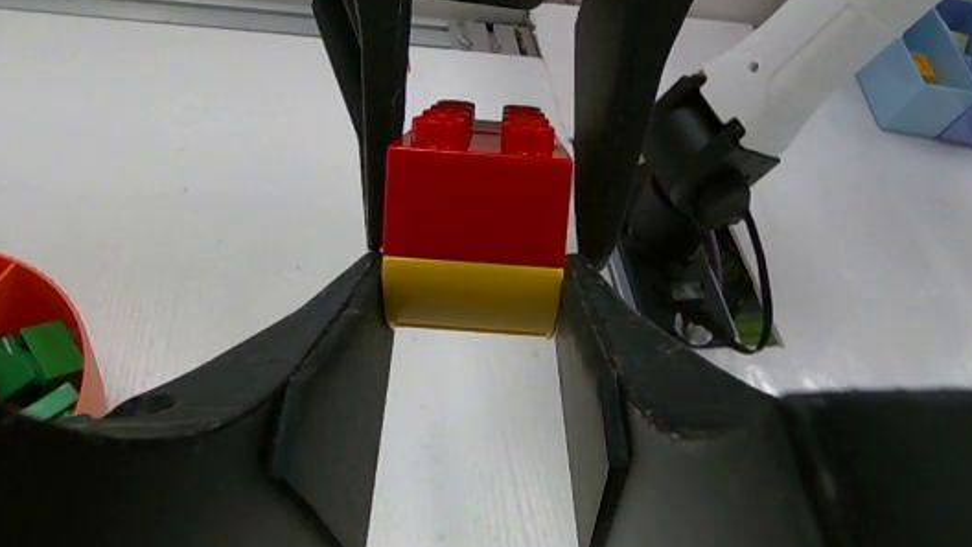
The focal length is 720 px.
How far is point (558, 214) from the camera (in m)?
0.124
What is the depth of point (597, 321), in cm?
10.2
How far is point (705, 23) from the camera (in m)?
0.809
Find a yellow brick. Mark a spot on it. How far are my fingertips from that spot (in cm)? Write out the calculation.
Where the fingertips would meet: at (470, 269), depth ~ 14.9 cm
Yellow brick: at (453, 295), depth ~ 12.8 cm
Forward = object depth - fingertip depth = 12.8 - 14.9 = -2.1 cm
Right of the fingertips ~ -0.2 cm
Down from the fingertips ~ 0.2 cm
Straight-line distance = sqrt(forward**2 + right**2 + down**2) = sqrt((-2.1)**2 + (-0.2)**2 + 0.2**2) = 2.1 cm
